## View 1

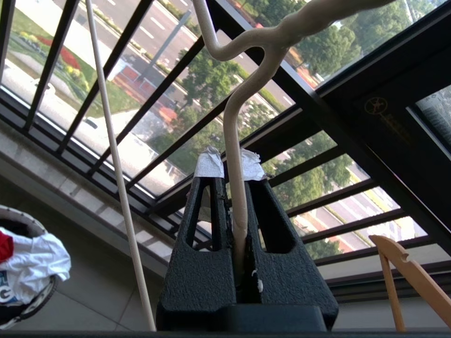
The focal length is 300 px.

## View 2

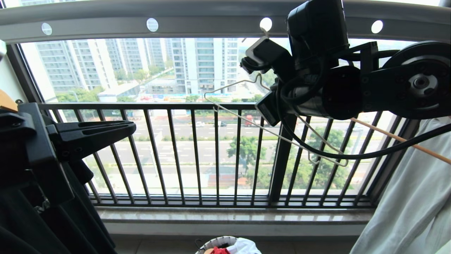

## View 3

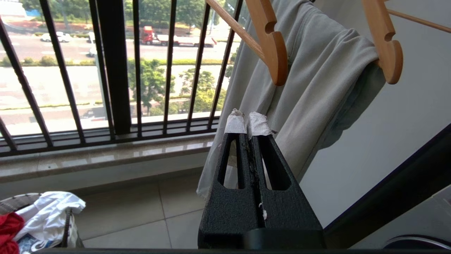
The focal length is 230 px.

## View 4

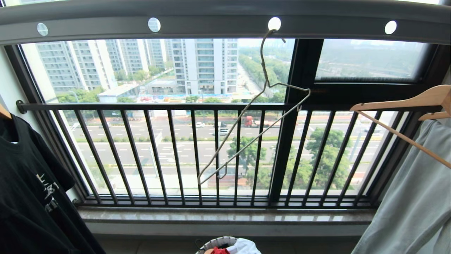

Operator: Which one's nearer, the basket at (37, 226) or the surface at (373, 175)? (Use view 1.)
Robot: the surface at (373, 175)
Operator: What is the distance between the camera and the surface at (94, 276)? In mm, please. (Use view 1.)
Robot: 1027 millimetres
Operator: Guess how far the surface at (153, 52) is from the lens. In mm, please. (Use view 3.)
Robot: 850 millimetres
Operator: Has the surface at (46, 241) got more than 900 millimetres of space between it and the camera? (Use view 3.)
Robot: nope
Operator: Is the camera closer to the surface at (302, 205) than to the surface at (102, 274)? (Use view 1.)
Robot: yep
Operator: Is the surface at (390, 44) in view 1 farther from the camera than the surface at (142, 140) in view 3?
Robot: nope
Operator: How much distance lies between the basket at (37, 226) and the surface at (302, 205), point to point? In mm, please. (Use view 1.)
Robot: 700 millimetres
